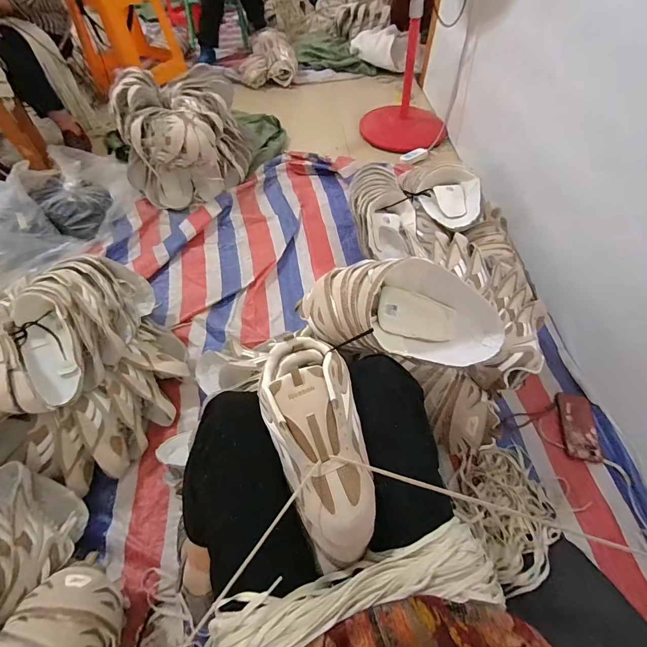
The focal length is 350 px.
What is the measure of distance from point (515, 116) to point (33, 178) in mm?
1585

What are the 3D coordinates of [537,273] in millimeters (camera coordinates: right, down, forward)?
(691, -161, 1137)

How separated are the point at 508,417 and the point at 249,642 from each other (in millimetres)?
709

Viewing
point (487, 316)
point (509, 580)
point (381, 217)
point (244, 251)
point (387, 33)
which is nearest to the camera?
point (487, 316)

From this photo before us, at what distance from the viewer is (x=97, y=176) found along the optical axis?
132.2 centimetres

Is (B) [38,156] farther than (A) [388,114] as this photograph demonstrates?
No

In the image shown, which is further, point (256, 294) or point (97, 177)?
point (97, 177)

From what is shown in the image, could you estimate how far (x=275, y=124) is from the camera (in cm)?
154.8

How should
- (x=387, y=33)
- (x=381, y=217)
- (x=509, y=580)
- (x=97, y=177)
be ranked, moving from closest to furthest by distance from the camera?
(x=509, y=580), (x=381, y=217), (x=97, y=177), (x=387, y=33)

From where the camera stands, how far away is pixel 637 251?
2.485ft

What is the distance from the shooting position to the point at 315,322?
57.4 cm

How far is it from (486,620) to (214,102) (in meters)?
1.478

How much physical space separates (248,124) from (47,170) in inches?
30.97

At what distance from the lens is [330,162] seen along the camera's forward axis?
4.452 feet

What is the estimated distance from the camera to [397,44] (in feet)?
5.854

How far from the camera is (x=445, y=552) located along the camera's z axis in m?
0.411

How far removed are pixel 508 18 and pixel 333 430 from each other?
4.411 ft

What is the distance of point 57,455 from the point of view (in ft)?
2.296

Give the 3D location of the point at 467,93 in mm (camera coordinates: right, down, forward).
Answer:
(545, -869, 1332)

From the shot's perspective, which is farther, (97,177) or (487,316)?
(97,177)

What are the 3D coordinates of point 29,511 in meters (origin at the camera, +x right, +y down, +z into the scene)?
(-0.509, 0.326, 0.610)

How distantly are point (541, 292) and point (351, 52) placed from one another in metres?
1.603

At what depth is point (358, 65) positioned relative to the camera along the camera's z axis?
186.9cm
